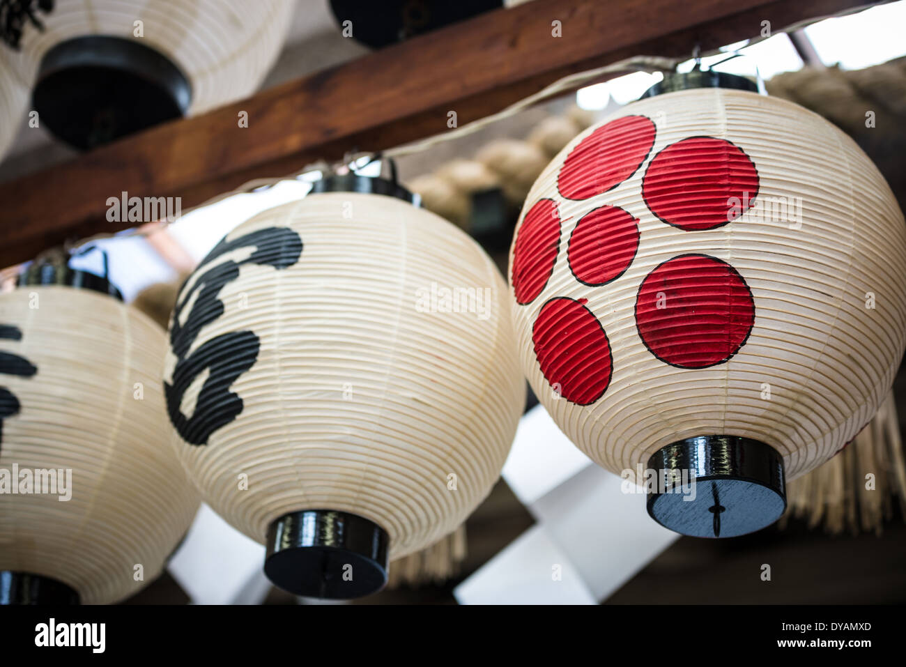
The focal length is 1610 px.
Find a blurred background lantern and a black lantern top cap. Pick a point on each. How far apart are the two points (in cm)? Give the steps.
Blurred background lantern: pixel (345, 380), depth ≈ 127.7 cm
Black lantern top cap: pixel (700, 81), depth ≈ 128.9 cm
Gap across the image ≈ 37.0 cm
Depth gap = 128.9 − 127.7 = 1.2 cm
Straight-line distance = √(gap across the image² + depth gap²) = √(37.0² + 1.2²) = 37.0 cm
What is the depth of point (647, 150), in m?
1.199
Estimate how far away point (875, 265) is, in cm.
117.1
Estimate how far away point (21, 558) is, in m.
1.475
